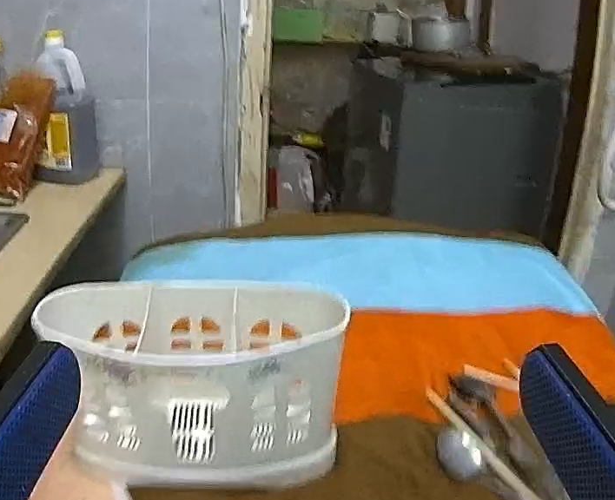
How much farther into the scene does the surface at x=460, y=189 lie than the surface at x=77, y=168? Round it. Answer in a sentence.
The difference in camera distance, the surface at x=460, y=189 minus the surface at x=77, y=168, is 57 centimetres.
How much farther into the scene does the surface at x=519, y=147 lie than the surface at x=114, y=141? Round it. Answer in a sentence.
The difference in camera distance, the surface at x=519, y=147 minus the surface at x=114, y=141, is 47 centimetres.
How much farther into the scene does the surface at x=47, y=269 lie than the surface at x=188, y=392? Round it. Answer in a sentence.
The difference in camera distance, the surface at x=47, y=269 minus the surface at x=188, y=392, is 29 centimetres.
